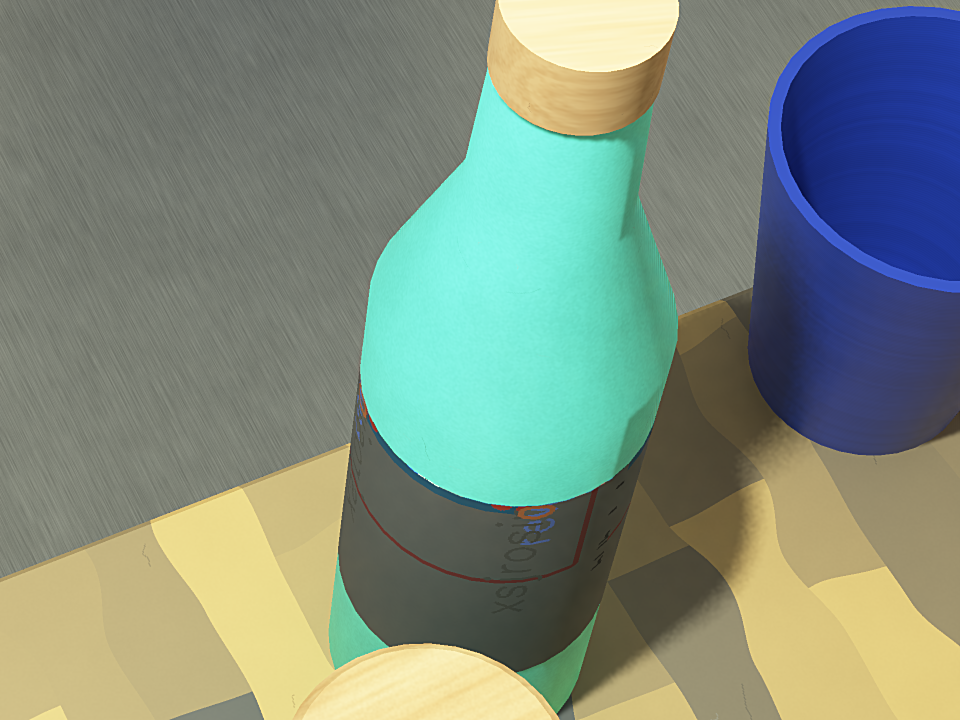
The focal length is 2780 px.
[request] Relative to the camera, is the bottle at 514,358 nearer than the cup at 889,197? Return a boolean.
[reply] True
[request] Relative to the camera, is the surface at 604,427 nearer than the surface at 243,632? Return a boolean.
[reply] True
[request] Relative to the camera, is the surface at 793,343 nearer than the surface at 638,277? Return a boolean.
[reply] False
